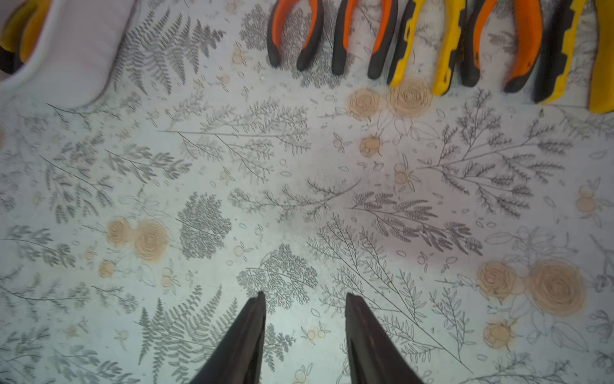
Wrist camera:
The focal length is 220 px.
> how far in front of the tool tip is the white storage box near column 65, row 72, along the approach
I need it in centimeters.
17.0
> how far in front of the tool tip is the orange-handled pliers near column 527, row 24, along the approach
I need it in centimeters.
15.3
> pointing at the orange-handled pliers near column 527, row 24: required horizontal and vertical move
I need it in centimeters.
18.4 to the right / 12.1 up
> how much left or right till im lined up with the white storage box
I need it in centimeters.
23.3 to the left
